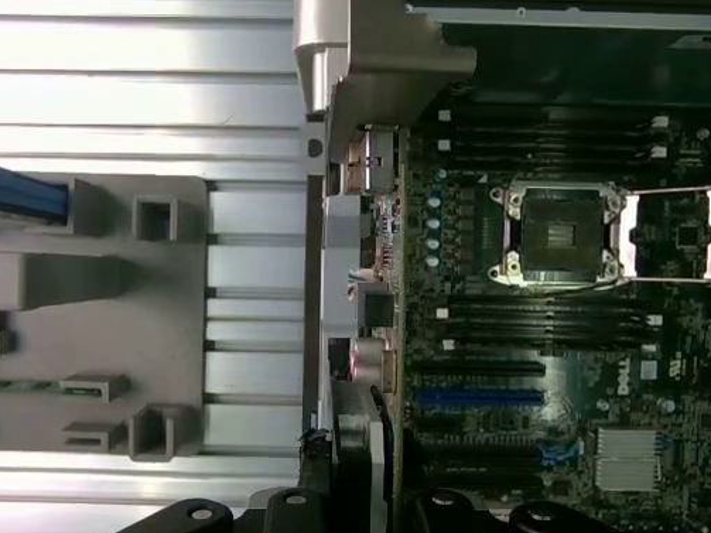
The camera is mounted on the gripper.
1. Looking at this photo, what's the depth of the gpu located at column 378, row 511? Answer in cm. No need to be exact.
12 centimetres.
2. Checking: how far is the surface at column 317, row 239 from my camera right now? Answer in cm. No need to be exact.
39 centimetres.
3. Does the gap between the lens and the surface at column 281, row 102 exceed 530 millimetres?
No.
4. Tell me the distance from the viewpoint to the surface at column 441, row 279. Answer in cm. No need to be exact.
40 centimetres.
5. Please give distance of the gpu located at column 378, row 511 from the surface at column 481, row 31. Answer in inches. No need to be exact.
9 inches.
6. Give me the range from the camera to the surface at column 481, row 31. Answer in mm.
259 millimetres.
